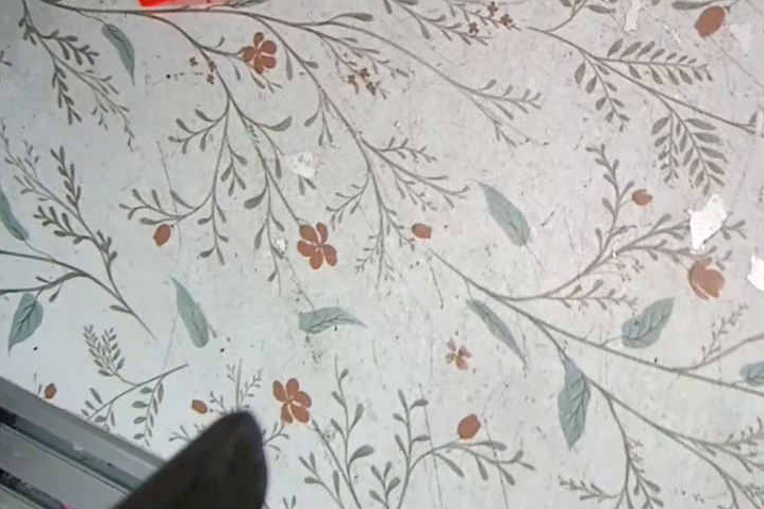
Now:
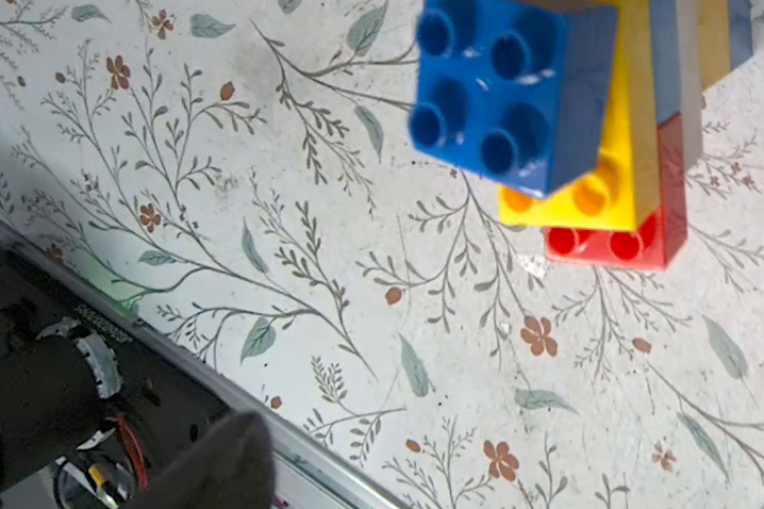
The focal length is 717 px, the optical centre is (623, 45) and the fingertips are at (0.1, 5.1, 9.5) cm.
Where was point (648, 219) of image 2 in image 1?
out of view
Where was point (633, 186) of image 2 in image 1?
out of view
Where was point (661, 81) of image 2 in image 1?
out of view
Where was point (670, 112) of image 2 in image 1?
out of view
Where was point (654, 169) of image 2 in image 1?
out of view
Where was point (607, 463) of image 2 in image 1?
[401, 377]
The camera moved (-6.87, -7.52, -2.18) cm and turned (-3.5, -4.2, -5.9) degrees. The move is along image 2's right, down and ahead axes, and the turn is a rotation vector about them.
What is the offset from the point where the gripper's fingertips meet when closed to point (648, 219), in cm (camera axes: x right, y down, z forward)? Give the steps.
Same point in image 1: out of view, so can't triangulate
Estimated depth: about 16.3 cm
Right of the camera: about 0.6 cm
Down from the camera: about 3.7 cm
Offset = (right, down, depth) - fingertips = (0.6, 3.7, 16.3) - (0.1, 5.1, 9.5) = (0.5, -1.4, 6.8) cm
If I closed now, would that point be between the fingertips? no
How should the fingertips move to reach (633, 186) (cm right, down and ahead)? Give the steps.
Same point in image 1: out of view, so can't triangulate
Estimated depth: about 14.6 cm
Right of the camera: about 0.2 cm
Down from the camera: about 2.7 cm
Offset = (right, down, depth) - fingertips = (0.2, 2.7, 14.6) - (0.1, 5.1, 9.5) = (0.1, -2.4, 5.1) cm
If I closed now, would that point be between the fingertips? no
